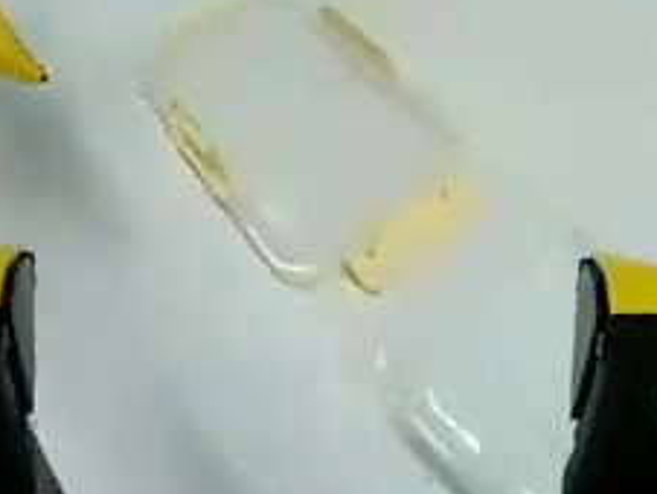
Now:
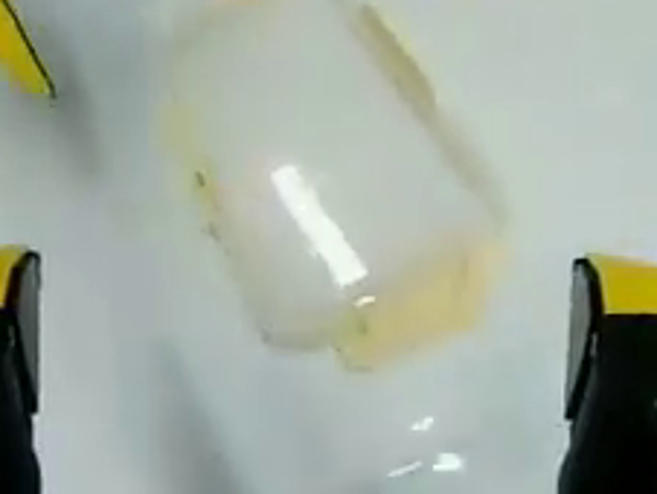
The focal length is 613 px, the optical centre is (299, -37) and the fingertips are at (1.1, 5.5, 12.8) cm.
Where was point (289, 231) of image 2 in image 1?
[288, 193]
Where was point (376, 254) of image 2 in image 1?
[366, 199]
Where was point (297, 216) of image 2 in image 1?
[293, 181]
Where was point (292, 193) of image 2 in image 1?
[284, 164]
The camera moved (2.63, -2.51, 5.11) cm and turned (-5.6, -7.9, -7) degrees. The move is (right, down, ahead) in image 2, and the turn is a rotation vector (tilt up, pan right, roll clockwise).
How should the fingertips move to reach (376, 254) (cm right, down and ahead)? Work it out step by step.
Same point in image 1: (366, 199)
Lens distortion: too large to triangulate
Depth by eye ≈ 21.4 cm
Right of the camera ≈ 3.0 cm
Down from the camera ≈ 11.1 cm
From the fingertips = (right, down, depth) - fingertips = (3.0, 11.1, 21.4) - (1.1, 5.5, 12.8) = (1.9, 5.6, 8.6) cm
Between the fingers? no
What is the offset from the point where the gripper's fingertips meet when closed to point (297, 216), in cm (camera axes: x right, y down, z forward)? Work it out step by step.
Same point in image 1: (293, 181)
Lens distortion: noticeable, but triangulation still works here
With the camera's turn undone = (293, 181) rotated by (5.6, 7.9, 7) degrees = (354, 119)
Disparity in y = 119 - 216 = -97 px
Pixels from centre = 119 - (-37) = 156 px
Depth = (focal length × move down - pixels from centre × move ahead) / disparity = (613 × (-2.51) - 156 × 5.11) / (-97) = (-1538.63 - 797.16) / (-97) = -2335.79 / (-97) = 24.1 cm
Right of the camera ≈ 0.0 cm
Down from the camera ≈ 10.6 cm
From the fingertips = (right, down, depth) - fingertips = (0.0, 10.6, 24.1) - (1.1, 5.5, 12.8) = (-1.1, 5.1, 11.3) cm
Between the fingers? no
